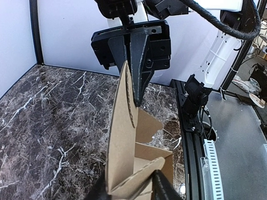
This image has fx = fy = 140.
**Question:** vertical distance from gripper axis to the box at (121, 137) (gripper frame)?
(A) down: 2.9 centimetres
(B) up: 2.9 centimetres
**Answer:** B

**Question:** How far to go forward till I'm level with the box at (121, 137) in centimeters?
**Answer:** 1.0 centimetres

**Question:** Give me the side offset to the box at (121, 137), measured from the fingertips. (Unit: centimeters)
**Answer:** left: 0.8 centimetres

